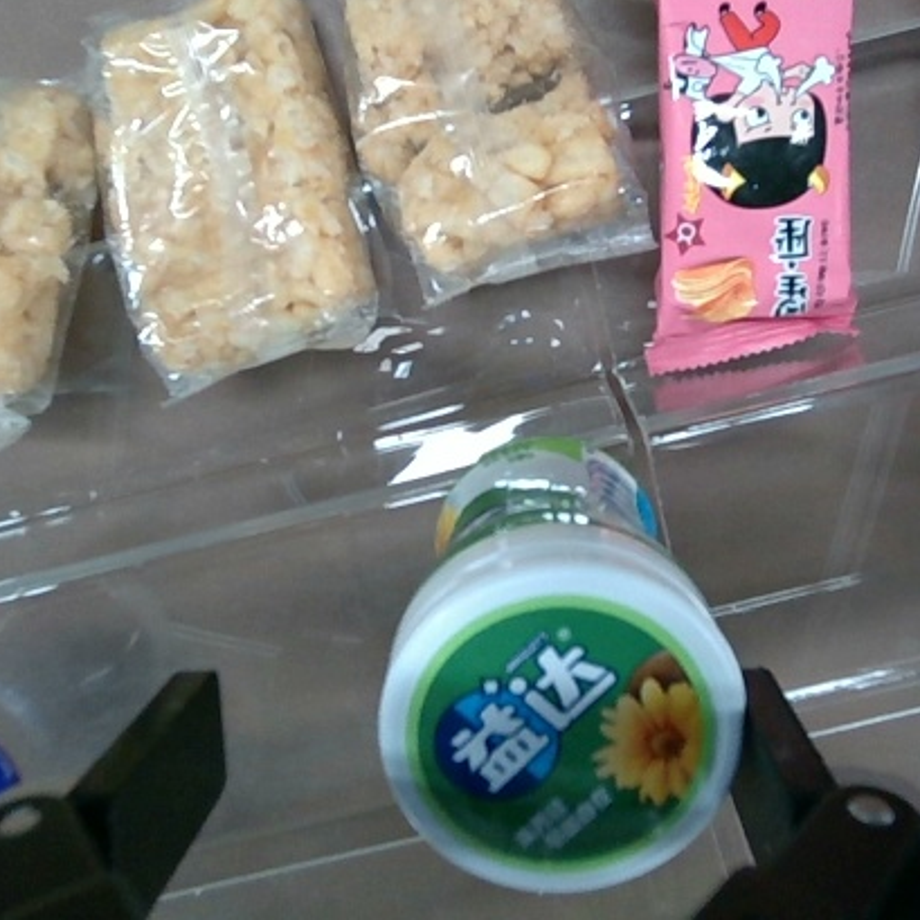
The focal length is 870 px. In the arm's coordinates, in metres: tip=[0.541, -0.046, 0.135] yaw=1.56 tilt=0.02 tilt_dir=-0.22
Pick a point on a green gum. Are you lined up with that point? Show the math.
Green gum: at (563, 700)
Where the gripper would land: (482, 679)
Gap right in the image ≈ 0.014 m
Gap up in the image ≈ 0.011 m (as if seen from straight overhead; perspective puts the point's pixel below the landing spot)
Image right, in the arm's axes = (cos(yaw), sin(yaw)) = (cos(1.56), sin(1.56)) = (0.011, 1.000)
Image up, in the arm's axes = (-sin(yaw), cos(yaw)) = (-1.000, 0.011)
Move = gap right * image right + gap up * image up = 0.014 * (0.011, 1.000) + 0.011 * (-1.000, 0.011) = (-0.011, 0.014) m
Target = tip + move = (0.541, -0.046) + (-0.011, 0.014) = (0.530, -0.032) m
Length of the move = sqrt((-0.011)^2 + 0.014^2) = 0.018 m
Lined up (within 0.02 m)? 0.018 < 0.02, so yes
